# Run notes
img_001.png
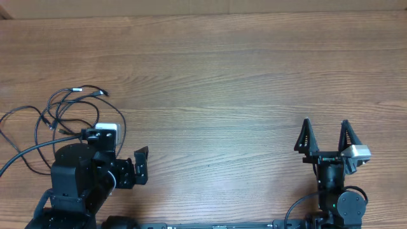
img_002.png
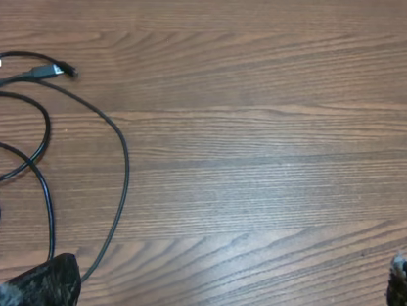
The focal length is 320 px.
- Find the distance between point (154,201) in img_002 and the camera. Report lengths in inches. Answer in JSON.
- {"answer_in": 14.6}
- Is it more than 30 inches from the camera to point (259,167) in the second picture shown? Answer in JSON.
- {"answer": false}
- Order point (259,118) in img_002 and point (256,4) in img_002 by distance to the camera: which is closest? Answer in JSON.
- {"answer": "point (259,118) in img_002"}
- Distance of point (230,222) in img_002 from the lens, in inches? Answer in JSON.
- {"answer_in": 14.3}
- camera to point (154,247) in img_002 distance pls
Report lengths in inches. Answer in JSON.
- {"answer_in": 13.9}
